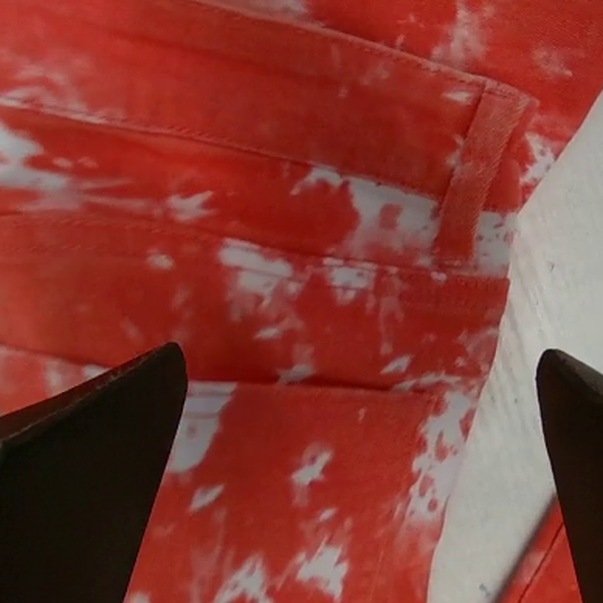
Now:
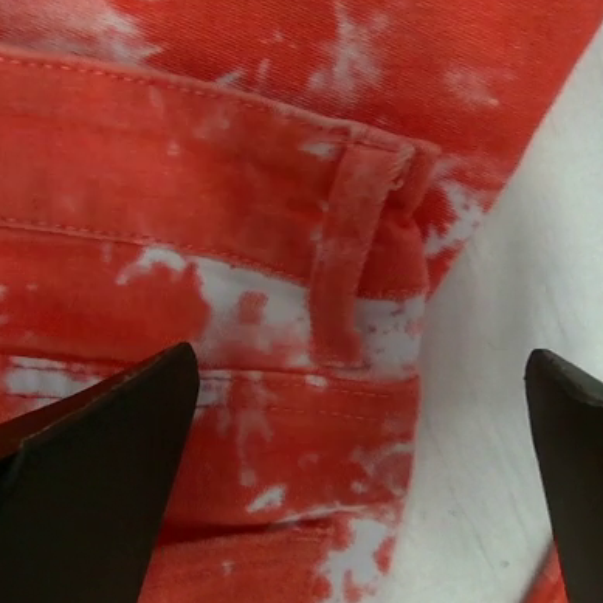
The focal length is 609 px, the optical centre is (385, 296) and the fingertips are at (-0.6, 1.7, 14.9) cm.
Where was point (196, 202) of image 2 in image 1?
[355, 134]
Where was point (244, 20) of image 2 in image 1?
[387, 5]
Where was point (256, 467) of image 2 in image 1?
[391, 340]
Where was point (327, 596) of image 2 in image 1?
[424, 451]
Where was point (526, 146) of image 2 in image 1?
[589, 108]
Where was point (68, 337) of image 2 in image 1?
[260, 228]
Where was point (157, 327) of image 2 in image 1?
[320, 227]
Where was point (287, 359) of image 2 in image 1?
[415, 259]
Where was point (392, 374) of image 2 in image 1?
[494, 273]
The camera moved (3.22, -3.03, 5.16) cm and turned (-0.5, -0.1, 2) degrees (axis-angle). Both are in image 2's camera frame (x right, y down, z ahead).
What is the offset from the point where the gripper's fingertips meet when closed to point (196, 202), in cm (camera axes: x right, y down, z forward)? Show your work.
Match in image 1: (355, 134)
Lens distortion: small
Corrected for the turn = (355, 134) rotated by (0.5, 0.1, -2) degrees = (350, 129)
Disparity in x = 350 - 196 = 154 px
Pixels from centre = 350 - 385 = -35 px
Depth = (focal length * move right - pixels from centre * move ahead) / disparity = (609 * 3.22 - (-35) * 5.16) / 154 = (1960.98 - (-180.6)) / 154 = 2141.58 / 154 = 13.9 cm
Right of the camera = (x - centre x) * depth / focal length = (196 - 385) * 13.9 / 609 = -4.3 cm
Down from the camera = (y - centre y) * depth / focal length = (202 - 296) * 13.9 / 609 = -2.1 cm
From the fingertips = (right, down, depth) - fingertips = (-4.3, -2.1, 13.9) - (-0.6, 1.7, 14.9) = (-3.7, -3.8, -1.0) cm
Would closing now pinch that exact spot? no
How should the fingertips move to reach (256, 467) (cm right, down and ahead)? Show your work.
Match in image 1: (391, 340)
Lens distortion: small
Corrected for the turn = (391, 340) rotated by (0.5, 0.1, -2) degrees = (393, 334)
Disparity in x = 393 - 256 = 137 px
Pixels from centre = 393 - 385 = 8 px
Depth = (focal length * move right - pixels from centre * move ahead) / disparity = (609 * 3.22 - 8 * 5.16) / 137 = (1960.98 - 41.28) / 137 = 1919.7 / 137 = 14.0 cm
Right of the camera = (x - centre x) * depth / focal length = (256 - 385) * 14.0 / 609 = -3.0 cm
Down from the camera = (y - centre y) * depth / focal length = (467 - 296) * 14.0 / 609 = 3.9 cm
From the fingertips = (right, down, depth) - fingertips = (-3.0, 3.9, 14.0) - (-0.6, 1.7, 14.9) = (-2.4, 2.2, -0.9) cm
Would closing now pinch that exact spot? maybe
